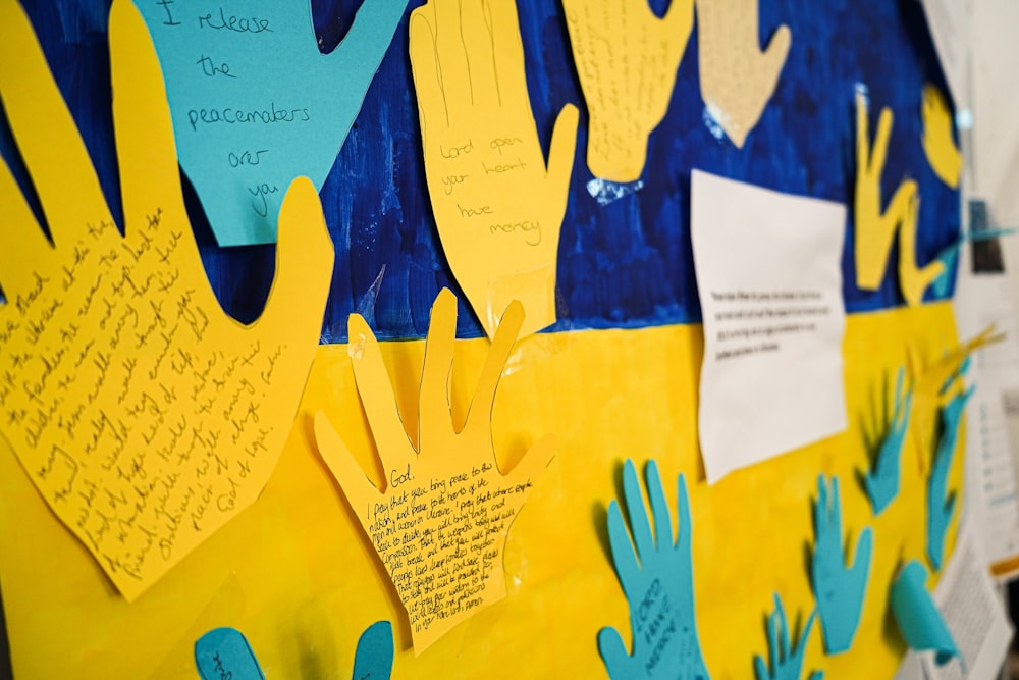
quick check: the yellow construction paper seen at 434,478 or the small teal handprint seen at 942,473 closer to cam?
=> The yellow construction paper.
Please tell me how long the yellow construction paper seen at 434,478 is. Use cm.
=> 16.0 cm.
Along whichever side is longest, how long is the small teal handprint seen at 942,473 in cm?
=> 18.1 cm.
